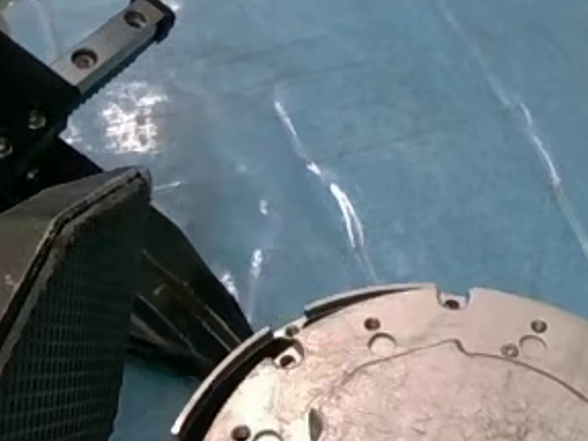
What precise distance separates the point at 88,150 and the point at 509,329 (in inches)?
7.43

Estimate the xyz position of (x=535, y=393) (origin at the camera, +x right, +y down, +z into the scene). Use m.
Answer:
(0.028, 0.020, 0.096)

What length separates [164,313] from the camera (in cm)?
18.9

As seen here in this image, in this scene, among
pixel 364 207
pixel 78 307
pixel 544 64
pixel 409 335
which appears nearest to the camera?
pixel 78 307

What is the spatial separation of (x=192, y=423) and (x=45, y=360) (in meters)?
0.052

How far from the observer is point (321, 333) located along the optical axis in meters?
0.123

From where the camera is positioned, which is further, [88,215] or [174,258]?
[174,258]

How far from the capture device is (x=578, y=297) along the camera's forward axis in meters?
0.207

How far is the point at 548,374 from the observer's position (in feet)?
0.318

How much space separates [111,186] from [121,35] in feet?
0.397

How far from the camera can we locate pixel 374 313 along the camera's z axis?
0.113 meters

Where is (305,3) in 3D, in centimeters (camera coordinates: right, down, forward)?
(0.5, -8.7, 31.6)

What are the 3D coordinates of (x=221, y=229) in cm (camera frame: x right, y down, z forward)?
(-2.0, 0.2, 23.3)

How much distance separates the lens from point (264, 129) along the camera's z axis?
0.262 m

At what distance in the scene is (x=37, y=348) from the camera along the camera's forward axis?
7.2 cm

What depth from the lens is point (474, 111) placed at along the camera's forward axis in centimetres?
26.0

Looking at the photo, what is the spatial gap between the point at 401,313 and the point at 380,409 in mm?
17

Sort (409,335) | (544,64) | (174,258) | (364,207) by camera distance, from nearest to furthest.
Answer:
(409,335) < (174,258) < (364,207) < (544,64)

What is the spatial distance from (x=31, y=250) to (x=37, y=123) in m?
0.115

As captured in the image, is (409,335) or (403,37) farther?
(403,37)

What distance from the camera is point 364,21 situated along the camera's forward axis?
0.995 feet

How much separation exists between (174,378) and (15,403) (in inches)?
5.59

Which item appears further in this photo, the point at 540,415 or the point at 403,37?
the point at 403,37
